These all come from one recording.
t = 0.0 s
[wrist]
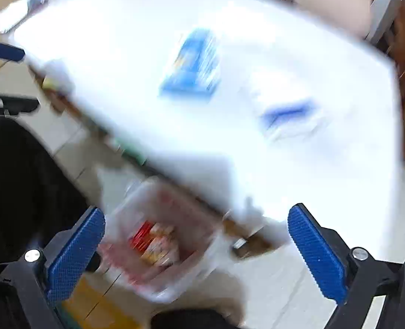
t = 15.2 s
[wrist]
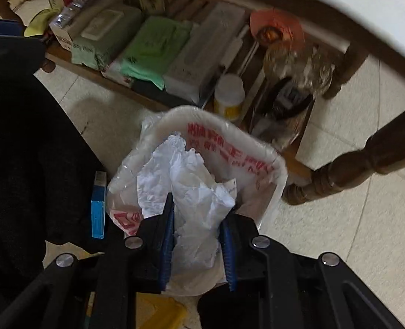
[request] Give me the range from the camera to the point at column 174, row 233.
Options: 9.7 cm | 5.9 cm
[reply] 9.7 cm
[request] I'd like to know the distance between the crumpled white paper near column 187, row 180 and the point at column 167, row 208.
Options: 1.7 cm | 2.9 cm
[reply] 1.7 cm
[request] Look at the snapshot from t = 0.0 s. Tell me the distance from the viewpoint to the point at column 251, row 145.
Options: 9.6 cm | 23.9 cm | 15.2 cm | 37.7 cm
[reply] 23.9 cm
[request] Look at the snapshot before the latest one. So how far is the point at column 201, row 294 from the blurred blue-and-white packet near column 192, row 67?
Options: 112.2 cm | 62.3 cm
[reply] 62.3 cm
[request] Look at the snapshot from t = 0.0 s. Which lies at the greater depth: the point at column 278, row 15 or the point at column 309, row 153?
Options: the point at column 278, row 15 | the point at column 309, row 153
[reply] the point at column 278, row 15
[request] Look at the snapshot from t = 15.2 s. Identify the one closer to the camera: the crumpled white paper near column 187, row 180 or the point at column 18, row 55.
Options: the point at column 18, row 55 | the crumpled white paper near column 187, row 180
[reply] the point at column 18, row 55
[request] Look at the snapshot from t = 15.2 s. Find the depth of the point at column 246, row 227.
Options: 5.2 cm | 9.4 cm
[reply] 9.4 cm
